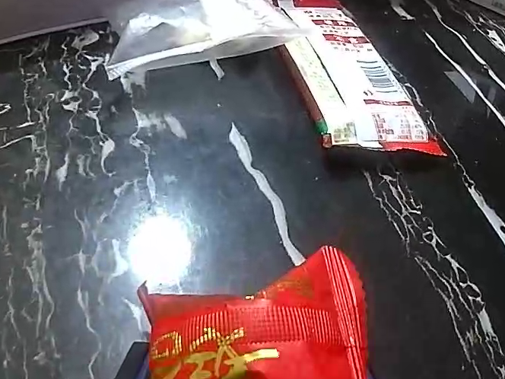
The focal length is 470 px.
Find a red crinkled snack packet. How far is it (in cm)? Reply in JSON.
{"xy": [275, 358], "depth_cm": 9.4}
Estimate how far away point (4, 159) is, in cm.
17.3
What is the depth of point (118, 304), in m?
0.147
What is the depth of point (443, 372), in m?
0.146
